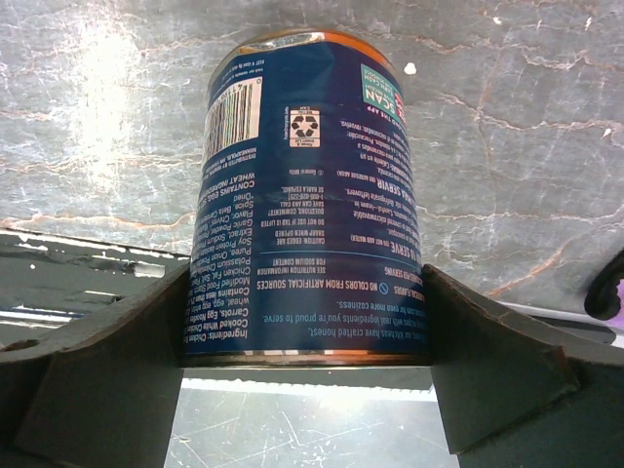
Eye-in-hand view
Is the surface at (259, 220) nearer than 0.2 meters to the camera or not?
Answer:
yes
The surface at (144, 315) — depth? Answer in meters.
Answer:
The surface at (144, 315) sits about 0.09 meters away.
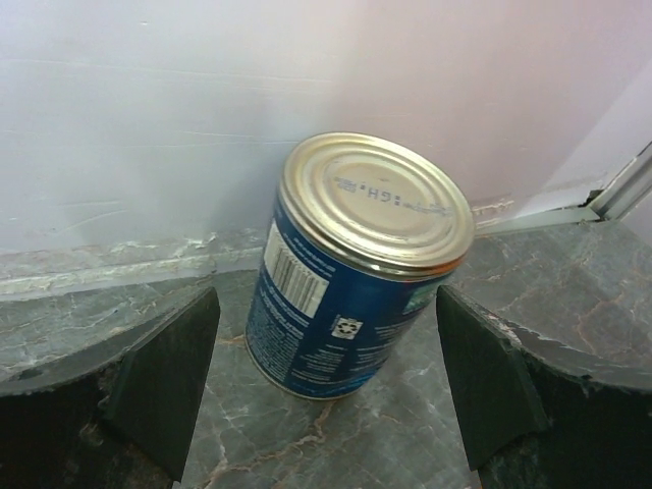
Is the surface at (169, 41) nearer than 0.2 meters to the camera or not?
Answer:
yes
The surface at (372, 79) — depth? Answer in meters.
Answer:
The surface at (372, 79) sits about 0.20 meters away.
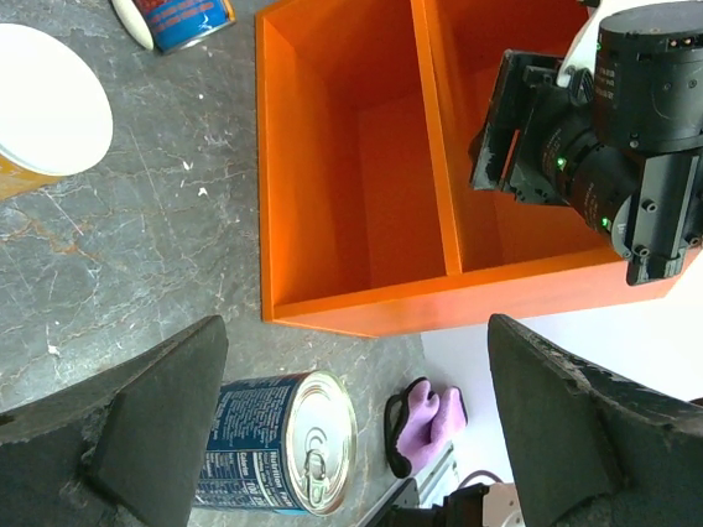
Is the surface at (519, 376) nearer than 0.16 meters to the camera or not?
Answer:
yes
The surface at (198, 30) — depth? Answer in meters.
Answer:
The surface at (198, 30) sits about 0.36 meters away.
